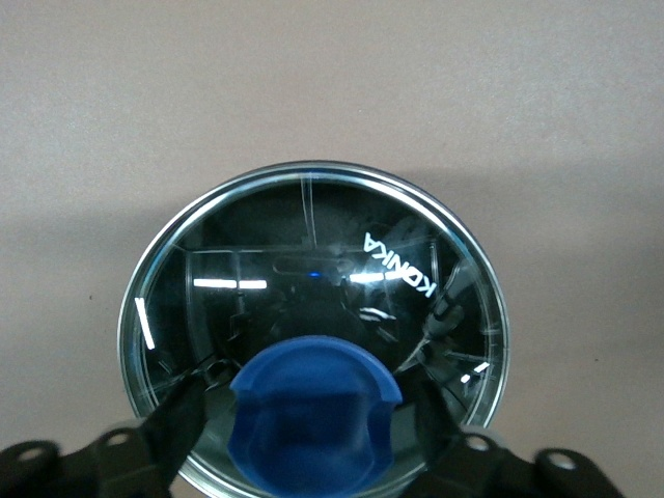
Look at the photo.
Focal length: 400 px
<question>How far is it from the spot at pixel (65,351) over to the spot at pixel (573,285), in millimetres? Use a full sentence.</question>
<answer>In the real scene, the spot at pixel (65,351) and the spot at pixel (573,285) are separated by 338 mm, point to point.</answer>
<question>What is the distance between the spot at pixel (213,20) and the spot at pixel (541,418), measured point to point, in millimetres? Use a full sentence.</question>
<answer>Measured point to point, the spot at pixel (213,20) and the spot at pixel (541,418) are 332 mm apart.</answer>
<question>The spot at pixel (65,164) to the spot at pixel (177,199), how far, in millimetres? Use a full sentence.</question>
<answer>Taking depth into account, the spot at pixel (65,164) and the spot at pixel (177,199) are 69 mm apart.</answer>
<question>does the spot at pixel (541,418) sit closer to the lens than the spot at pixel (65,164) does
(yes/no)</question>
<answer>no</answer>
<question>Which of the spot at pixel (213,20) or the spot at pixel (163,254) is the shorter distance from the camera? Use a full sentence.</question>
<answer>Weighing the spot at pixel (213,20) against the spot at pixel (163,254) for camera distance, the nearer is the spot at pixel (163,254).</answer>
